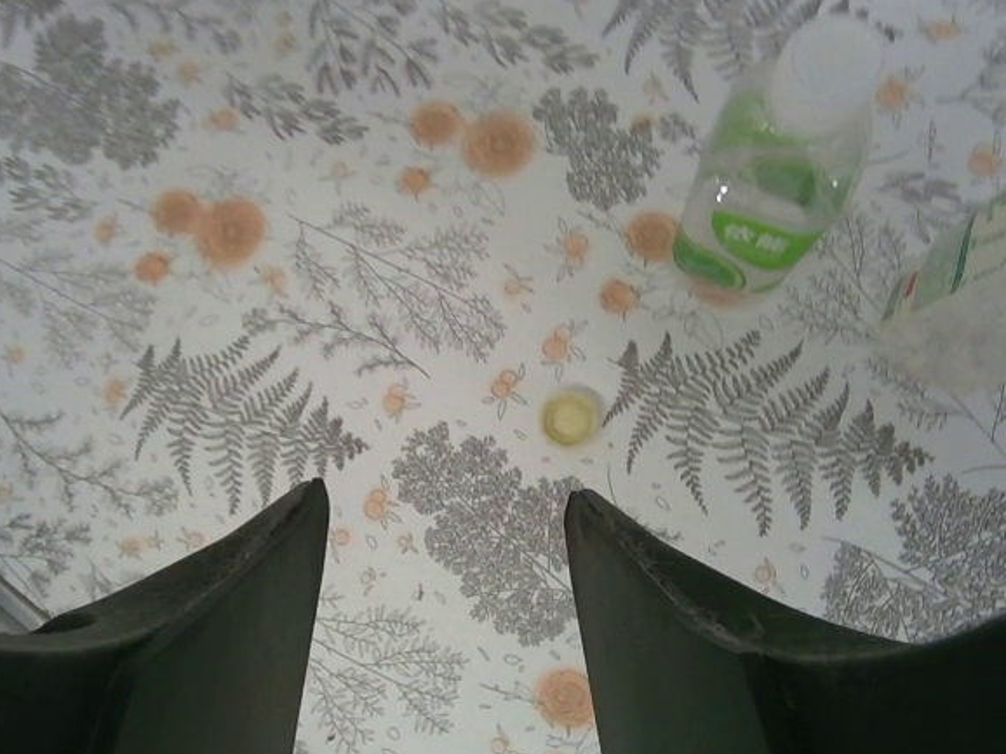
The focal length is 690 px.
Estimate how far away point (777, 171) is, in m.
0.254
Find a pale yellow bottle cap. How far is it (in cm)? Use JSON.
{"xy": [571, 415], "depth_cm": 36.9}
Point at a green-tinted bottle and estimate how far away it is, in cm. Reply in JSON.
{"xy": [771, 178], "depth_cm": 25.6}
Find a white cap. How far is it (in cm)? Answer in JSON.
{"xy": [824, 74], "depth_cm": 21.8}
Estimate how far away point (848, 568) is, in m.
0.333
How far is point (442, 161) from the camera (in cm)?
40.6
